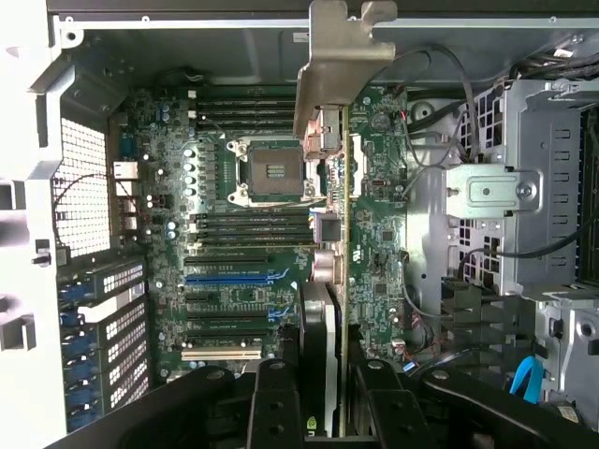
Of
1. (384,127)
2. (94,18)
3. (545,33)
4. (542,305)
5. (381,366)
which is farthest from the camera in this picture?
(384,127)

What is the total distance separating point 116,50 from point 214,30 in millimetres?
98

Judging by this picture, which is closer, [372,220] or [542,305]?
[542,305]

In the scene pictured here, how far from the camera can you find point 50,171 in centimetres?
25.1

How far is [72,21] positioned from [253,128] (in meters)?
0.184

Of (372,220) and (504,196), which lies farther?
(372,220)

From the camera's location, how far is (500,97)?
1.089ft

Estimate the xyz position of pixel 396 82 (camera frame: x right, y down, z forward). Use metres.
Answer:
(0.104, -0.156, 0.390)

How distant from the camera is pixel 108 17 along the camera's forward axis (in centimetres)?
24.1

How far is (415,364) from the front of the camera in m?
0.413

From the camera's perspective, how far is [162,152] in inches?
15.43

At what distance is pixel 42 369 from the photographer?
253mm

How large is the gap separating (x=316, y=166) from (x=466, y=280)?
0.670 ft

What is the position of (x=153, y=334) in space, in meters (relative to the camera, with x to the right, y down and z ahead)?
(-0.160, 0.116, 0.405)

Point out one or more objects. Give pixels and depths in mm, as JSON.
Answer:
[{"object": "drive cage", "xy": [552, 187], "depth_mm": 328}, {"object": "gpu", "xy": [343, 281], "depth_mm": 133}, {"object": "bare processor socket", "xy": [271, 173], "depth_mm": 395}, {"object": "motherboard", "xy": [243, 233], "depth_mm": 397}]

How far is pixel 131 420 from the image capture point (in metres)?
0.080

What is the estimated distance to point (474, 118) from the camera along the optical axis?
317 millimetres

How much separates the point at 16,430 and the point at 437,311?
1.665ft
